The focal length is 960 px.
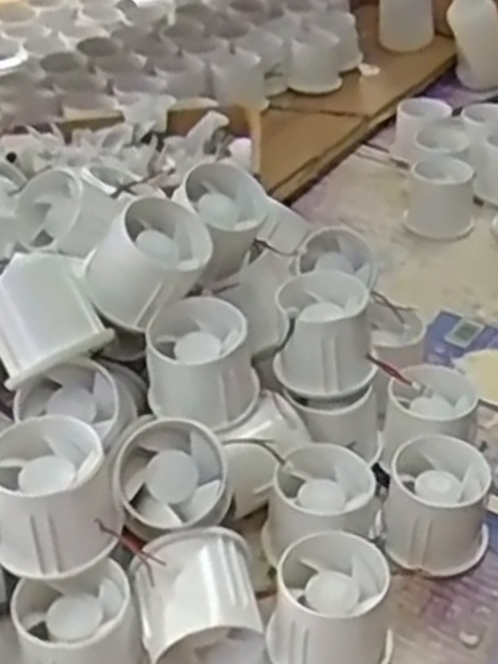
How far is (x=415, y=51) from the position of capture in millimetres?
1101

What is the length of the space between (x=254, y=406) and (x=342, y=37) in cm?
61.2

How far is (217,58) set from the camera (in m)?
1.001

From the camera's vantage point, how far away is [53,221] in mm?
561

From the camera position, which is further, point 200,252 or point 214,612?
point 200,252

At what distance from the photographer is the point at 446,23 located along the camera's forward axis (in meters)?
1.089

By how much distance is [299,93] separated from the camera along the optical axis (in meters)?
0.998

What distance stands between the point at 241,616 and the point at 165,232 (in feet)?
0.668

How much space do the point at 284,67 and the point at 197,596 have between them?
0.706 meters

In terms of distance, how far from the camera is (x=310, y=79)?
0.996 m

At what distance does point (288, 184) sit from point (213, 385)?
1.309 ft

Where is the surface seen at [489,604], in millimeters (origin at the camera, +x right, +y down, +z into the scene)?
(120, 136, 475)

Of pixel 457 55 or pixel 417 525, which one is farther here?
pixel 457 55

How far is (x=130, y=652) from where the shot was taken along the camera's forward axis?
43.0 cm

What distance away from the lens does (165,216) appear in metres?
0.511

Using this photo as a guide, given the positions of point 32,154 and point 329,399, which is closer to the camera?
point 329,399

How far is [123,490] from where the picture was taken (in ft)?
1.482

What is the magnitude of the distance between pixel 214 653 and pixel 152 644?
0.040 m

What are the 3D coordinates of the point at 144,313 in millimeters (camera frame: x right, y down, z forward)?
(-54, -10, 502)

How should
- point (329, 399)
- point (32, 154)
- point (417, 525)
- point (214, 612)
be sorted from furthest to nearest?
point (32, 154), point (329, 399), point (417, 525), point (214, 612)

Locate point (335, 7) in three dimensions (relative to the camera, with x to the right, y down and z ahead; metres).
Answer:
(0.100, -0.372, 1.085)

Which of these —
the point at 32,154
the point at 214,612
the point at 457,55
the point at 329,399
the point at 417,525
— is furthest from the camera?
the point at 457,55

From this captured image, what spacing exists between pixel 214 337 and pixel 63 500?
13.0 cm
